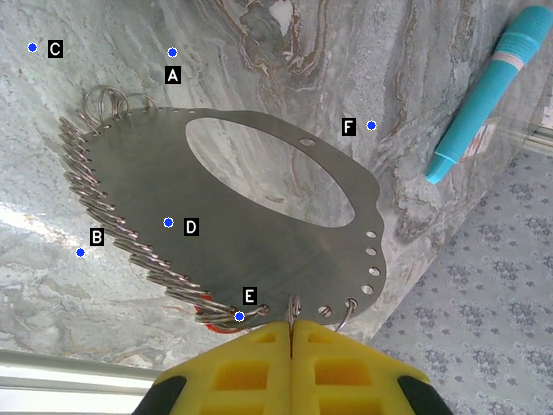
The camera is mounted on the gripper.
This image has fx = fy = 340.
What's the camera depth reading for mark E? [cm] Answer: roughly 10.2 cm
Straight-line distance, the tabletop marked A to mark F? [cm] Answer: roughly 21.6 cm
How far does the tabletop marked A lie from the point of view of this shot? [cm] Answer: roughly 20.0 cm
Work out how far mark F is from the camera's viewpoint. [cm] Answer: roughly 34.8 cm
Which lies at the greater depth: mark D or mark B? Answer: mark B
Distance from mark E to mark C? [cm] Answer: roughly 16.3 cm
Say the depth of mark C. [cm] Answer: roughly 16.0 cm
